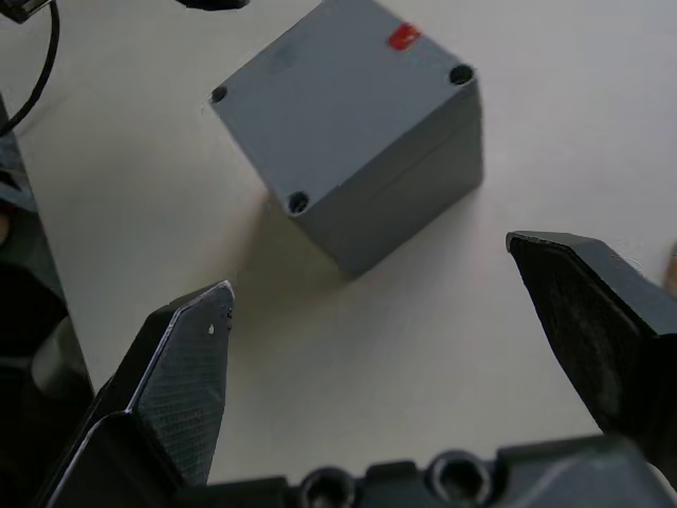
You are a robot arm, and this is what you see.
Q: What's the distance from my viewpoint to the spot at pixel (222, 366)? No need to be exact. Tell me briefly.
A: 0.09 m from the camera.
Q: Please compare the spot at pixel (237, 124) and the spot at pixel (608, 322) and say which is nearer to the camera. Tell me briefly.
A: The spot at pixel (608, 322), by the look of it.
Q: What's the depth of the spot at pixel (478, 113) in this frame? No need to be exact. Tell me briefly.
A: Roughly 0.14 m.
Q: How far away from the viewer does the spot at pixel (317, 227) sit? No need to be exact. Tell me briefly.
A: Looks like 0.14 m.
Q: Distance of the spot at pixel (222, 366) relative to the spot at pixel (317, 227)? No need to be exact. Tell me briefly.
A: 0.06 m
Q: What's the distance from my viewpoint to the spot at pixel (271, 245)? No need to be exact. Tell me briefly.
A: Close to 0.20 m.
